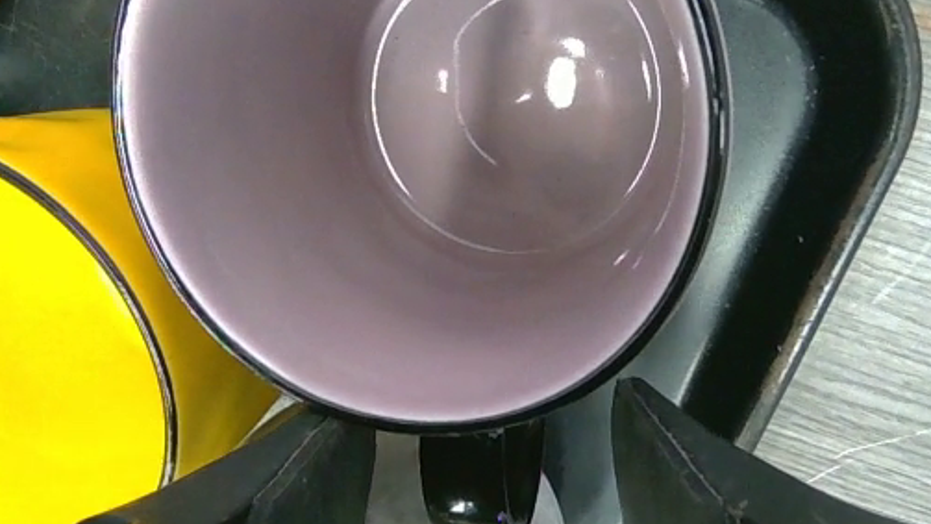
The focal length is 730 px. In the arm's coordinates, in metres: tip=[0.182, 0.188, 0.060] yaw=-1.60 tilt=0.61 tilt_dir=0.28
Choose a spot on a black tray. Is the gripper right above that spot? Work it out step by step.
Black tray: at (822, 50)
Going straight down, the gripper lands at: (492, 391)
Error right in the image ≈ 0.064 m
Error up in the image ≈ 0.067 m
Image right, in the arm's axes = (cos(yaw), sin(yaw)) = (cos(-1.60), sin(-1.60)) = (-0.029, -1.000)
Image up, in the arm's axes = (-sin(yaw), cos(yaw)) = (1.000, -0.029)
Move = error right * image right + error up * image up = 0.064 * (-0.029, -1.000) + 0.067 * (1.000, -0.029) = (0.065, -0.066) m
New position = tip + move = (0.182, 0.188) + (0.065, -0.066) = (0.247, 0.122) m
Length of the move = sqrt(0.065^2 + (-0.066)^2) = 0.093 m
Lined up (within 0.02 m)? 0.093 >= 0.02, so no
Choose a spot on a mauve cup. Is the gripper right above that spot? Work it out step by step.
Mauve cup: at (421, 82)
Going straight down, the gripper lands at: (492, 391)
Error right in the image ≈ -0.016 m
Error up in the image ≈ 0.062 m
Image right, in the arm's axes = (cos(yaw), sin(yaw)) = (cos(-1.60), sin(-1.60)) = (-0.029, -1.000)
Image up, in the arm's axes = (-sin(yaw), cos(yaw)) = (1.000, -0.029)
Move = error right * image right + error up * image up = -0.016 * (-0.029, -1.000) + 0.062 * (1.000, -0.029) = (0.062, 0.014) m
New position = tip + move = (0.182, 0.188) + (0.062, 0.014) = (0.244, 0.202) m
Length of the move = sqrt(0.062^2 + 0.014^2) = 0.064 m
Lined up (within 0.02 m)? 0.064 >= 0.02, so no
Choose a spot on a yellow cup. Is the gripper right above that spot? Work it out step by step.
Yellow cup: at (78, 389)
Going straight down, the gripper lands at: (492, 391)
Error right in the image ≈ -0.068 m
Error up in the image ≈ 0.009 m
Image right, in the arm's axes = (cos(yaw), sin(yaw)) = (cos(-1.60), sin(-1.60)) = (-0.029, -1.000)
Image up, in the arm's axes = (-sin(yaw), cos(yaw)) = (1.000, -0.029)
Move = error right * image right + error up * image up = -0.068 * (-0.029, -1.000) + 0.009 * (1.000, -0.029) = (0.011, 0.068) m
New position = tip + move = (0.182, 0.188) + (0.011, 0.068) = (0.193, 0.256) m
Length of the move = sqrt(0.011^2 + 0.068^2) = 0.069 m
Lined up (within 0.02 m)? 0.069 >= 0.02, so no
